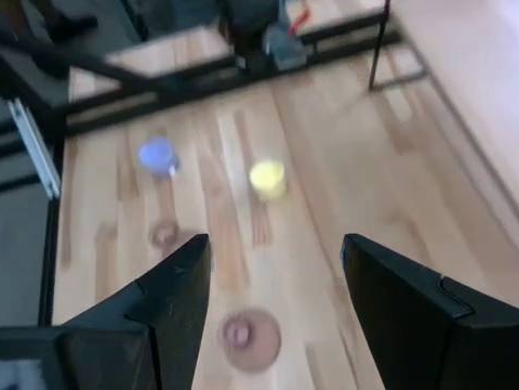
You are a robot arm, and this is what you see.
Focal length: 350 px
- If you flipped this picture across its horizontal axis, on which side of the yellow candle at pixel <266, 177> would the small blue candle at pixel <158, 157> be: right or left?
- Left
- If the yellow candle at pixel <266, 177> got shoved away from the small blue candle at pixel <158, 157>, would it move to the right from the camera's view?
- Yes
